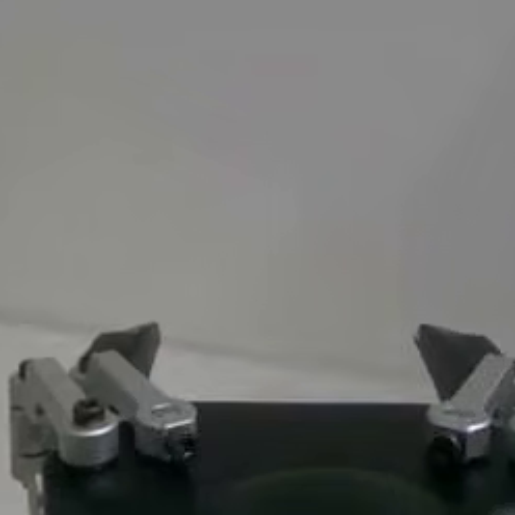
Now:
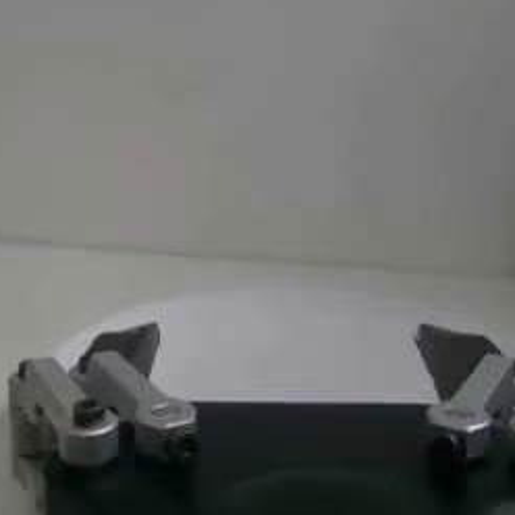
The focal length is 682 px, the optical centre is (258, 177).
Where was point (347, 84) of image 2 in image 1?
[452, 160]
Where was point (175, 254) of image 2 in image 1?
[234, 354]
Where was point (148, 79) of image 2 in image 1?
[207, 149]
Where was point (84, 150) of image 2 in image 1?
[132, 228]
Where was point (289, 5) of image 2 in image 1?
[380, 62]
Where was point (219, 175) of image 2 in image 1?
[288, 265]
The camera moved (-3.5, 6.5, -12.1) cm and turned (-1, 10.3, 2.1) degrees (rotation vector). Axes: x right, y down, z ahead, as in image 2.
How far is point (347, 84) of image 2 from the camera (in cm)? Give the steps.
Same point in image 1: (452, 160)
Lens distortion: small
Without the rotation = (452, 160) rotated by (1, -10.3, -2.1) degrees = (324, 144)
Parallax in y = 144 - 84 = 60 px
Pixels from centre = 144 - 177 = -33 px
Depth = (focal length * move down - pixels from centre * move ahead) / parallax = (682 * 6.5 - (-33) * (-12.1)) / 60 = (4433 - 399.3) / 60 = 4033.7 / 60 = 67.2 cm
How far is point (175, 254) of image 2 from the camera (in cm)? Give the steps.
Same point in image 1: (234, 354)
Lens distortion: small
Without the rotation = (234, 354) rotated by (1, -10.3, -2.1) degrees = (116, 348)
Parallax in y = 348 - 254 = 94 px
Pixels from centre = 348 - 177 = 171 px
Depth = (focal length * move down - pixels from centre * move ahead) / parallax = (682 * 6.5 - 171 * (-12.1)) / 94 = (4433 - (-2069.1)) / 94 = 6502.1 / 94 = 69.2 cm
